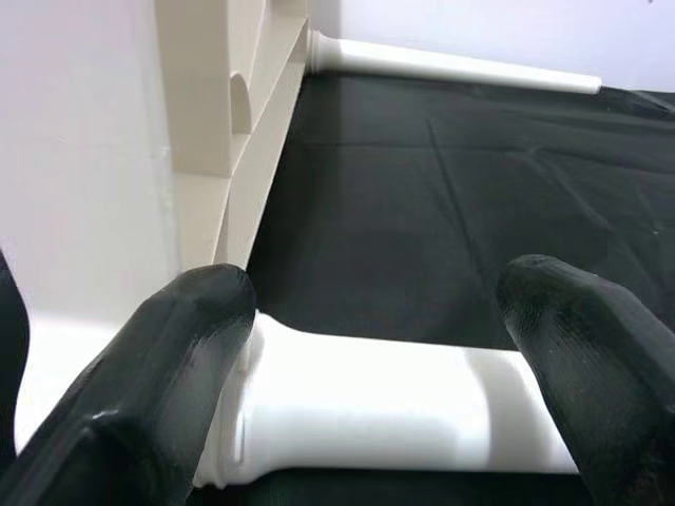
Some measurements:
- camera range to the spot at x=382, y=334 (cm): 18.9
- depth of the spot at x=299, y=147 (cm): 33.1
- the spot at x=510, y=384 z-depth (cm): 11.9
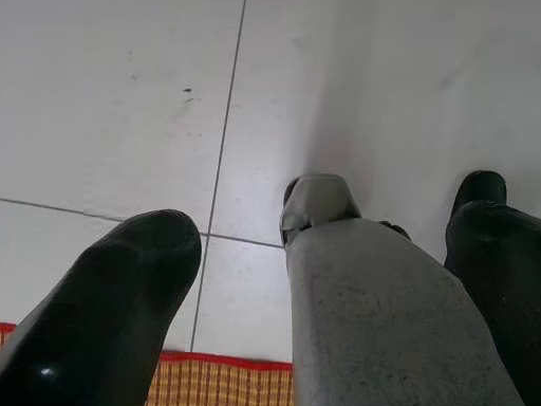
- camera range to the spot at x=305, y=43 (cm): 59.6
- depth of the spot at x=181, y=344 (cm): 66.9
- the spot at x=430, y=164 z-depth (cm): 61.0
